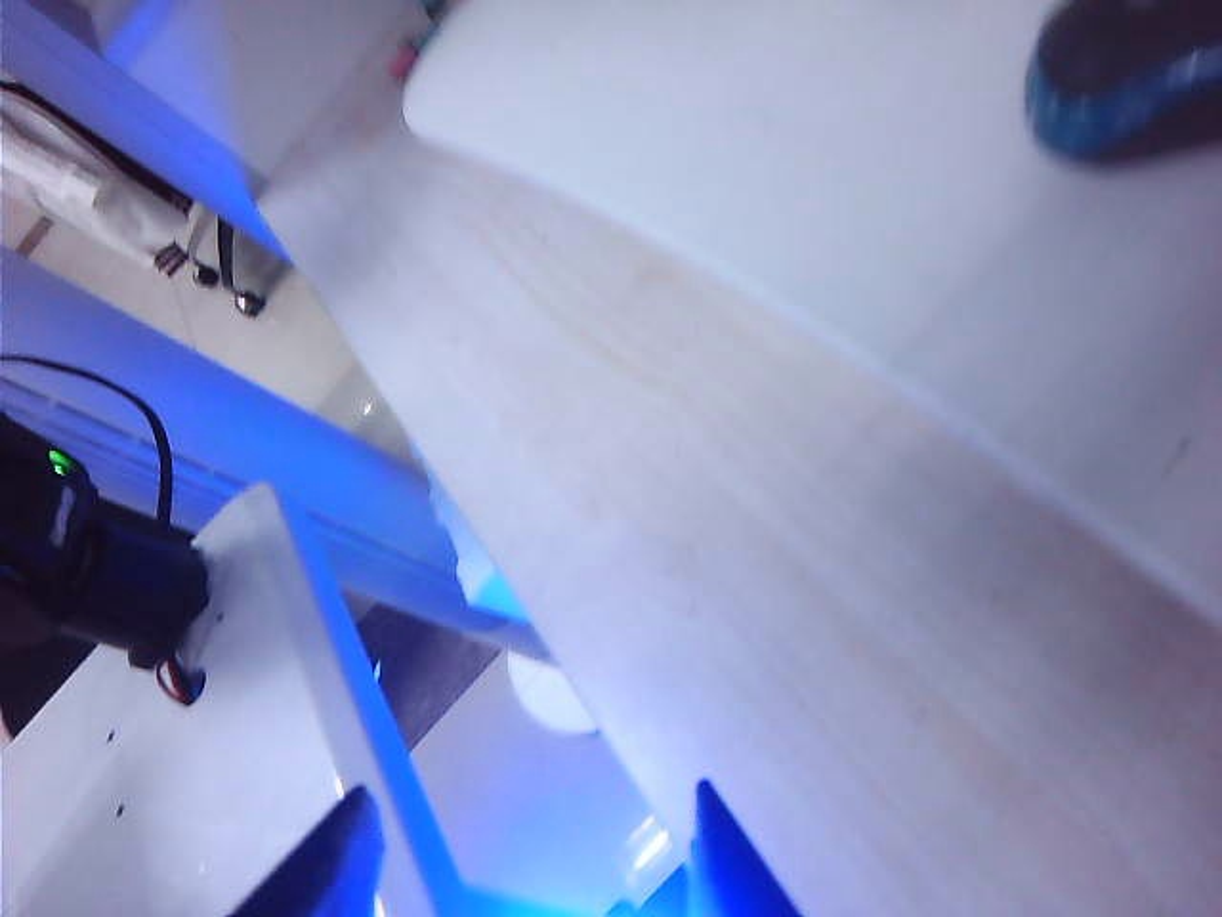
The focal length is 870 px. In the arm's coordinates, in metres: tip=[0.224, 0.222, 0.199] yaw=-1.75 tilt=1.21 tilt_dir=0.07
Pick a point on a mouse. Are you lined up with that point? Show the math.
Mouse: pixel (1127, 71)
Where the gripper would land if lowered vertically: below the picture
Gap right in the picture ≈ 0.091 m
Gap up in the picture ≈ 0.169 m
Picture right, in the arm's axes = (cos(yaw), sin(yaw)) = (cos(-1.75), sin(-1.75)) = (-0.178, -0.984)
Picture up, in the arm's axes = (-sin(yaw), cos(yaw)) = (0.984, -0.178)
Move = gap right * picture right + gap up * picture up = 0.091 * (-0.178, -0.984) + 0.169 * (0.984, -0.178) = (0.150, -0.120) m
New position = tip + move = (0.224, 0.222) + (0.150, -0.120) = (0.374, 0.102) m
Distance to move = sqrt(0.150^2 + (-0.120)^2) = 0.192 m
Lined up (within 0.02 m)? 0.192 >= 0.02, so no
